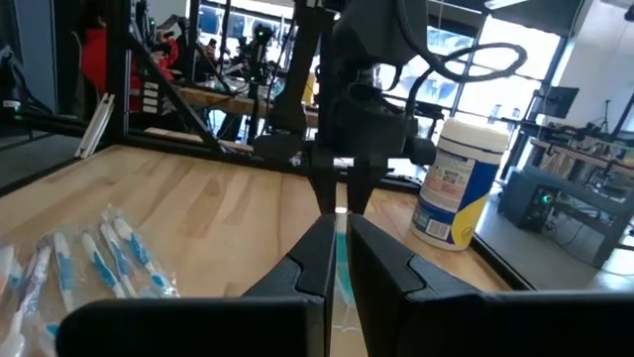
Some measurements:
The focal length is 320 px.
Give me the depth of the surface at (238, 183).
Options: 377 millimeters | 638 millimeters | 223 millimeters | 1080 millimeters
638 millimeters
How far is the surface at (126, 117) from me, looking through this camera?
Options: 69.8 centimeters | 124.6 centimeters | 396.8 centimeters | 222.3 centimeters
69.8 centimeters
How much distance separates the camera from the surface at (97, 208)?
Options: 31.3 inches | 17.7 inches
17.7 inches
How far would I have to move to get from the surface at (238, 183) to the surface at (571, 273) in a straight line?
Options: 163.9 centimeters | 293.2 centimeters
293.2 centimeters
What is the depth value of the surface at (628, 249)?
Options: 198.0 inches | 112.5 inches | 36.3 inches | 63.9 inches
112.5 inches
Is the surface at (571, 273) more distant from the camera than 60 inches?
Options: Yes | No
Yes
